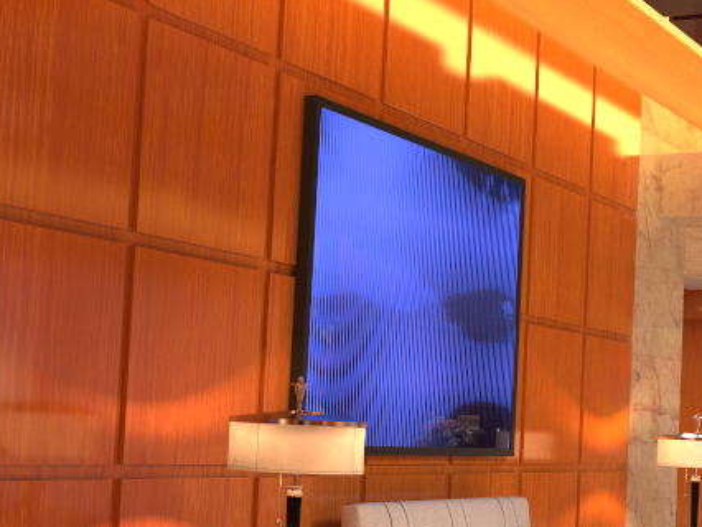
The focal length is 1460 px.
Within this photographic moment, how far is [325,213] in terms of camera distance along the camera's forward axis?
601cm

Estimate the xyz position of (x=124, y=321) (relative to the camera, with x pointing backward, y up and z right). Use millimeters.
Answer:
(-5070, -203, -773)

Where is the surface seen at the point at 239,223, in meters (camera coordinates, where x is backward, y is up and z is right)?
(-5.60, 0.15, -0.42)

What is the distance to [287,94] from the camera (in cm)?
589

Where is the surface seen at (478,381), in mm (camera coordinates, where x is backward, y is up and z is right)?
(-7164, -581, 630)

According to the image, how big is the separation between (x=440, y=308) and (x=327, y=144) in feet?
3.90

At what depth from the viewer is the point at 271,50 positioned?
580 cm

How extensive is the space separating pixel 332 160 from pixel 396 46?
84 centimetres

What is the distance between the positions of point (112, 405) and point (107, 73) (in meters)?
1.12

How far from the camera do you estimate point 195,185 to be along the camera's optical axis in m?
5.38

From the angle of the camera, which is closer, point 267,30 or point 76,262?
point 76,262

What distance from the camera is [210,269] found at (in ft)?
17.9

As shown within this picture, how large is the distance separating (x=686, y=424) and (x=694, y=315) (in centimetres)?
136

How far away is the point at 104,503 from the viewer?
4.93 meters

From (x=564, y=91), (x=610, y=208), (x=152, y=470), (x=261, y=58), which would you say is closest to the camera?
(x=152, y=470)

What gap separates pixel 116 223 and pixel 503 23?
3195 millimetres

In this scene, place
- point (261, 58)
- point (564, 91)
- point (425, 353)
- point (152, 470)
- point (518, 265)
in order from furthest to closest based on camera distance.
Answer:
point (564, 91), point (518, 265), point (425, 353), point (261, 58), point (152, 470)

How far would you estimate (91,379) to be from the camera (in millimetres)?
4891

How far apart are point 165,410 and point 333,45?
1.83m

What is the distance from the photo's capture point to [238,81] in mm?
5610

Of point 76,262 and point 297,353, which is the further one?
point 297,353

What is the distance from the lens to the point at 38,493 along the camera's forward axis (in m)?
4.67

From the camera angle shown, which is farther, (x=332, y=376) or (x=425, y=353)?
(x=425, y=353)
